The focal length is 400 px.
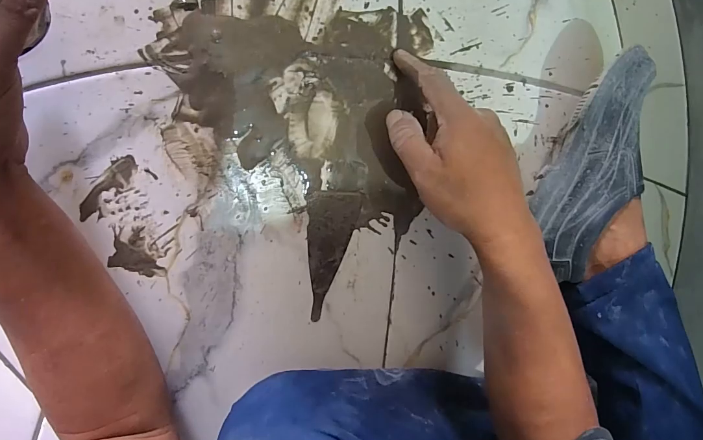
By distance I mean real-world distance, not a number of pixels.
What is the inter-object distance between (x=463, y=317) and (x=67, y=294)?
38.2cm

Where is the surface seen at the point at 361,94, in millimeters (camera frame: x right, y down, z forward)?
(9, -99, 305)

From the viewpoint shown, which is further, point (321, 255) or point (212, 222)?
point (321, 255)

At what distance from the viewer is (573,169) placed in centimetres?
33.6

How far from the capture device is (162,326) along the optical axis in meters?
0.30

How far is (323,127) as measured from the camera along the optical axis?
0.30 meters

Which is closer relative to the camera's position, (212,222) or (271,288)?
(212,222)

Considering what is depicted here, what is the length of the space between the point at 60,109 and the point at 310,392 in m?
0.28

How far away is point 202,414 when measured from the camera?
33.6 centimetres

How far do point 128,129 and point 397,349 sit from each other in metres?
0.33

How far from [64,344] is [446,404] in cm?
36.6

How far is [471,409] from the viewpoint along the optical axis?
42.1 cm

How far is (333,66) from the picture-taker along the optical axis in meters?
0.29

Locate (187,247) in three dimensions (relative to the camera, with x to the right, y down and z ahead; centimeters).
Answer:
(-12.4, 1.9, 28.6)

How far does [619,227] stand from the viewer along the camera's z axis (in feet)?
1.06

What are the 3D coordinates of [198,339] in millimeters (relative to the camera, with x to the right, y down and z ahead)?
(-130, 101, 313)

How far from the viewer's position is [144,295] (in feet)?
0.93

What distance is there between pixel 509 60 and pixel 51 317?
42.4 centimetres

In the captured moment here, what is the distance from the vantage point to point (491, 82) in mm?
349

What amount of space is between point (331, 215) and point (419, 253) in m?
0.10
